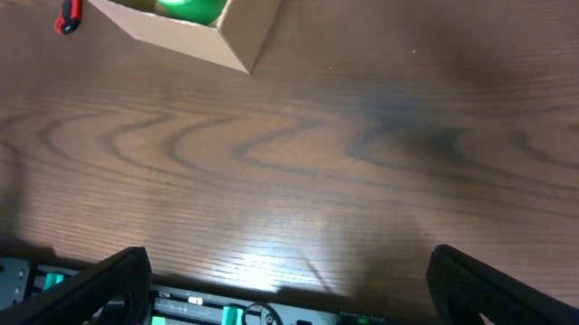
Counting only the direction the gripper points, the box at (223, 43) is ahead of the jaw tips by 0.26 meters.
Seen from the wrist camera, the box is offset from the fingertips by 0.07 meters to the left.
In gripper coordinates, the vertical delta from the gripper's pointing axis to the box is 0.06 meters up.
